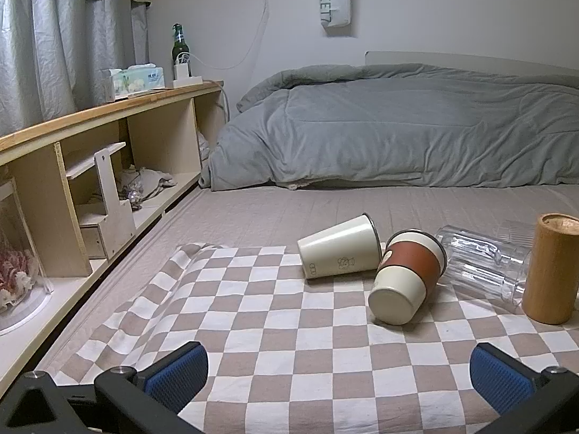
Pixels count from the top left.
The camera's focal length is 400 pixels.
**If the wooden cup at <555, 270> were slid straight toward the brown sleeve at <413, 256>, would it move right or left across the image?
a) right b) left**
b) left

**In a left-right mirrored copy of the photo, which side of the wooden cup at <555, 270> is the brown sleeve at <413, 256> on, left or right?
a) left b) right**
b) right

